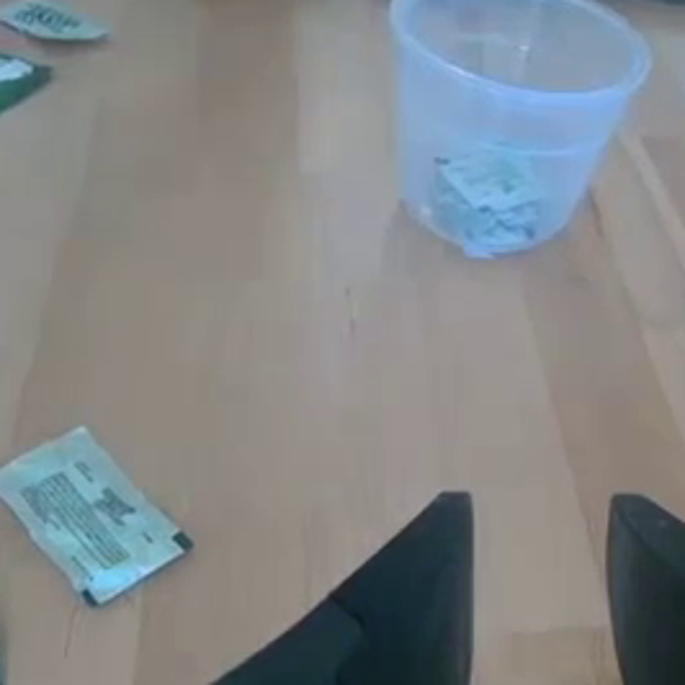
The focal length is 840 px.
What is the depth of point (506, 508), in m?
0.283
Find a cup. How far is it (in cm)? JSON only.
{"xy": [516, 101], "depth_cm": 30.6}
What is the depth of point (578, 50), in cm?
36.7
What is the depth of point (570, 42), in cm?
36.8
